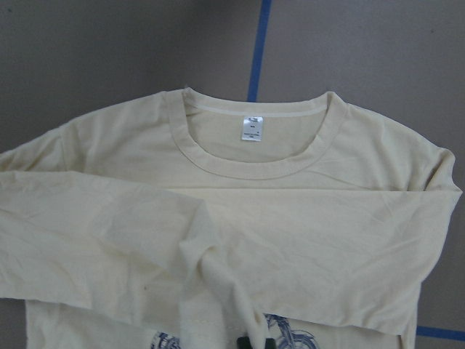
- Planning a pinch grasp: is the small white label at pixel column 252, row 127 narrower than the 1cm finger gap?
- No.
